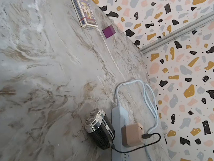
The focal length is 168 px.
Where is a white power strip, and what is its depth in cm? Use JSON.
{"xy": [117, 112], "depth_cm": 41.6}
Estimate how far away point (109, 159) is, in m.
0.361
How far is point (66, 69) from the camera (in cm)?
34.3
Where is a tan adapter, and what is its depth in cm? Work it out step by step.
Position in the image: (131, 131)
Edges: (122, 136), (144, 133)
Apparent span = sqrt((144 - 122)^2 + (136 - 133)^2) = 22 px
Real span: about 5.0 cm
Distance = focal length * real span / apparent span = 168 * 5.0 / 22 = 38.2 cm
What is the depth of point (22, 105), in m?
0.238
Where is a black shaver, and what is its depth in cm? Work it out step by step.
Position in the image: (100, 130)
Edges: (89, 135), (110, 123)
Apparent span = sqrt((110 - 89)^2 + (135 - 123)^2) = 24 px
Real span: about 4.8 cm
Distance = focal length * real span / apparent span = 168 * 4.8 / 24 = 33.6 cm
